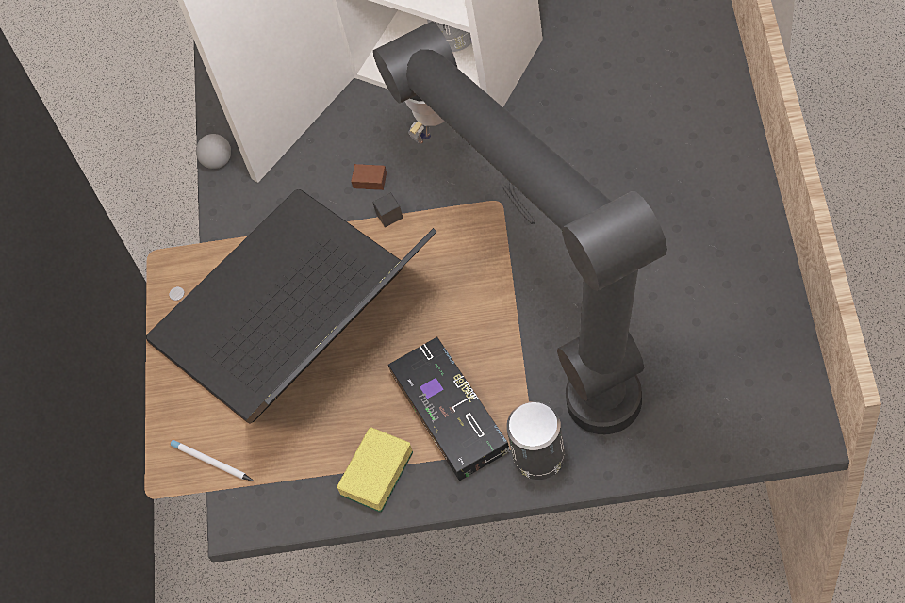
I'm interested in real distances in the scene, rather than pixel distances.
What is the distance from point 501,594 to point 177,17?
5.699ft

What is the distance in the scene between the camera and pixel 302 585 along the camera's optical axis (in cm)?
316.6

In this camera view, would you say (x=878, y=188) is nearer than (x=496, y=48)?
No

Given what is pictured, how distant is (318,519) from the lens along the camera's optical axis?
2248 mm

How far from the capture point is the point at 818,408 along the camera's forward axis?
2238 millimetres

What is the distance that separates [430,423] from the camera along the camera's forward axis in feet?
7.431

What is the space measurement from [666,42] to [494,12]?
0.353 meters

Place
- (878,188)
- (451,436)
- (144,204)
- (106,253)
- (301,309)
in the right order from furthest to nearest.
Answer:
(144,204), (878,188), (106,253), (301,309), (451,436)

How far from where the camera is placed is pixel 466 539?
124.87 inches

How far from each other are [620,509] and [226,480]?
3.623 feet

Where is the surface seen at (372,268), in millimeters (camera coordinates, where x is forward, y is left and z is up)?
(2431, 123, 50)

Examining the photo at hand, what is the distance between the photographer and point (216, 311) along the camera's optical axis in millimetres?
2428

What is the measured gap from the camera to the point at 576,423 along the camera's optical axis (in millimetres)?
2267

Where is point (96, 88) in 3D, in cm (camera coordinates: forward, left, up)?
(387.9, 87.5, 52.5)

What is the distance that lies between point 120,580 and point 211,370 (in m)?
0.774

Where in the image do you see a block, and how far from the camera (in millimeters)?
(387, 209), 2453 millimeters

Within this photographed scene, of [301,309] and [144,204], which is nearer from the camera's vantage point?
[301,309]

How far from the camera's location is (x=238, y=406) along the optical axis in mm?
2340
